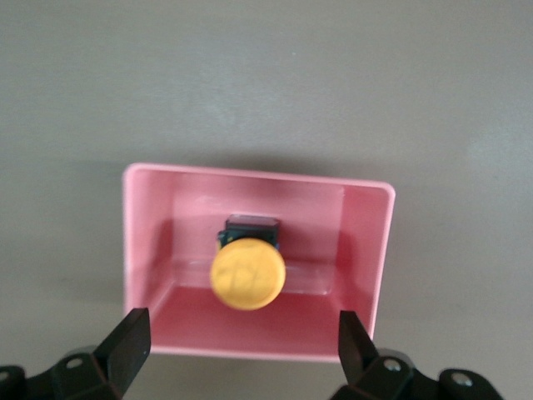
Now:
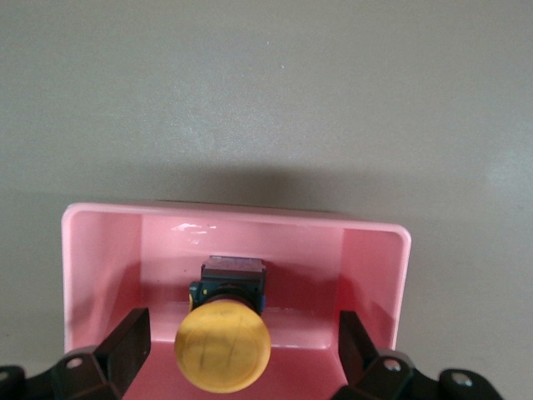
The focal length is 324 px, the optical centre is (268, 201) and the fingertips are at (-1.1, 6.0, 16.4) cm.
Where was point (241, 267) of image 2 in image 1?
[257, 222]
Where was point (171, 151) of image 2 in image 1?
[198, 125]
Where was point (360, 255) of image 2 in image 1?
[354, 211]
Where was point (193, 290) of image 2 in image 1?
[221, 237]
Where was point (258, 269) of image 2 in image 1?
[272, 224]
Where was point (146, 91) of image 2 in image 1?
[178, 74]
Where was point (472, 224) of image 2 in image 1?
[454, 191]
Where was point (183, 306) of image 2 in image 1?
[209, 257]
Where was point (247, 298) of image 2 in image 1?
[265, 240]
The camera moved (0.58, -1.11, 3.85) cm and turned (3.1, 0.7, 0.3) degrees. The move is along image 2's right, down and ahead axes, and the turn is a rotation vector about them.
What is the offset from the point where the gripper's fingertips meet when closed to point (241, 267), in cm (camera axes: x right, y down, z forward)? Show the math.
Match in image 1: (257, 222)
Lens distortion: small
Without the rotation = (257, 222) rotated by (-3.1, -0.7, -0.3) degrees = (253, 240)
Shift in y = 240 - 267 = -27 px
Pixels from centre = 240 - 201 = 39 px
Depth = (focal length × move down - pixels from centre × move ahead) / shift = (324 × (-1.11) - 39 × 3.85) / (-27) = (-359.64 - 150.15) / (-27) = -509.79 / (-27) = 18.9 cm
Right of the camera = (x - centre x) × depth / focal length = (241 - 268) × 18.9 / 324 = -1.6 cm
Down from the camera = (y - centre y) × depth / focal length = (267 - 201) × 18.9 / 324 = 3.8 cm
From the fingertips = (right, down, depth) - fingertips = (-1.6, 3.8, 18.9) - (-1.1, 6.0, 16.4) = (-0.5, -2.2, 2.5) cm
Between the fingers? no
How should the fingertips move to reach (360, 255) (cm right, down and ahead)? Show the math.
Match in image 1: (354, 211)
Lens distortion: small
Without the rotation = (354, 211) rotated by (-3.1, -0.7, -0.3) degrees = (350, 228)
Shift in y = 228 - 255 = -27 px
Pixels from centre = 228 - 201 = 27 px
Depth = (focal length × move down - pixels from centre × move ahead) / shift = (324 × (-1.11) - 27 × 3.85) / (-27) = (-359.64 - 103.95) / (-27) = -463.59 / (-27) = 17.2 cm
Right of the camera = (x - centre x) × depth / focal length = (360 - 268) × 17.2 / 324 = 4.9 cm
Down from the camera = (y - centre y) × depth / focal length = (255 - 201) × 17.2 / 324 = 2.9 cm
From the fingertips = (right, down, depth) - fingertips = (4.9, 2.9, 17.2) - (-1.1, 6.0, 16.4) = (6.0, -3.1, 0.8) cm
Between the fingers? no
